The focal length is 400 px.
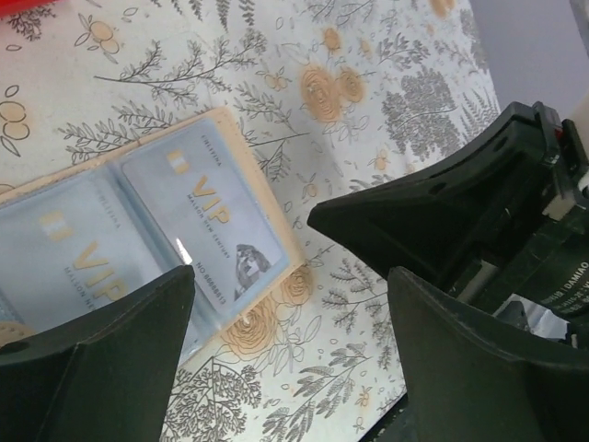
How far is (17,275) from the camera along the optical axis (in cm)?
14.8

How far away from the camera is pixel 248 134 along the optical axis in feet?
0.80

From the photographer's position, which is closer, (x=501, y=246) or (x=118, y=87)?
(x=501, y=246)

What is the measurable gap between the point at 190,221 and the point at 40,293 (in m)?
0.07

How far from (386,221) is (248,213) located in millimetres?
76

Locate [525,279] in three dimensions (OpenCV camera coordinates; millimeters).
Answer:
(97, 25, 165)

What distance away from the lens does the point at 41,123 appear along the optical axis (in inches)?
6.68

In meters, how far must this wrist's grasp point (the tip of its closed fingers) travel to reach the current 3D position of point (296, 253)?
0.10

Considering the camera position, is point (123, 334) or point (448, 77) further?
point (448, 77)

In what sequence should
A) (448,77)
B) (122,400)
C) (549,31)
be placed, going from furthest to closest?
(549,31) → (448,77) → (122,400)

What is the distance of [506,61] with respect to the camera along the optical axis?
57.1 cm

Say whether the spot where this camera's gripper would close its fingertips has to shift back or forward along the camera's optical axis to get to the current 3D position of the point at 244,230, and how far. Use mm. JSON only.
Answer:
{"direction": "forward", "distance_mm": 70}

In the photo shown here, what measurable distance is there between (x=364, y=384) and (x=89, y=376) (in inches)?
9.17

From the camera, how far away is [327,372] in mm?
253

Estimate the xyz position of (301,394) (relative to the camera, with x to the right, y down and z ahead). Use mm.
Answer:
(4, 104, 235)

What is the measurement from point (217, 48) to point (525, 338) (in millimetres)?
225

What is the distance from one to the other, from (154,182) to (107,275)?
0.05 meters

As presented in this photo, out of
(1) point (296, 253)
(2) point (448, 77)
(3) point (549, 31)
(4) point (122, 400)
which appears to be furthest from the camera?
(3) point (549, 31)

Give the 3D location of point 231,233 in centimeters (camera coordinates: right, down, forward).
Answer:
(-3.4, 0.7, 21.3)

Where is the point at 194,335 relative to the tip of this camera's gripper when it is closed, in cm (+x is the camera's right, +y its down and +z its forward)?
(-4.6, 3.4, 3.9)

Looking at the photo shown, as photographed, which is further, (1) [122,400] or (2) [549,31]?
(2) [549,31]

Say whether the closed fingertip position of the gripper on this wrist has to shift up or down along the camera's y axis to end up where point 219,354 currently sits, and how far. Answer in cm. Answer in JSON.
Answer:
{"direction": "down", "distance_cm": 4.9}

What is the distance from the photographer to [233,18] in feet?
0.83

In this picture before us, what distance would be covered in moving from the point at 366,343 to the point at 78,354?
0.24m

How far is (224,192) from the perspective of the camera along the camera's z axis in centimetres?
21.5

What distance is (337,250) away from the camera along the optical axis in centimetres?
27.9

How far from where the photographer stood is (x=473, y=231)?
17.6cm
